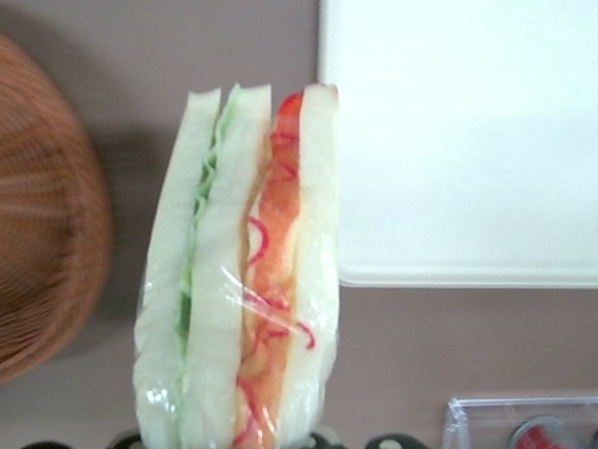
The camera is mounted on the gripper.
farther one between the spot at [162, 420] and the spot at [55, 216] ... the spot at [55, 216]
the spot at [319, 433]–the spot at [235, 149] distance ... 7.5 cm
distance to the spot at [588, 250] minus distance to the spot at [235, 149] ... 29.0 cm
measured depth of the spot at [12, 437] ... 48.9 cm
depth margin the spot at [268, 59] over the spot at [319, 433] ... 26.1 cm
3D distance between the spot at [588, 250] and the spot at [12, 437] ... 55.8 cm
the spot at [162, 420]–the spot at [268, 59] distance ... 32.0 cm
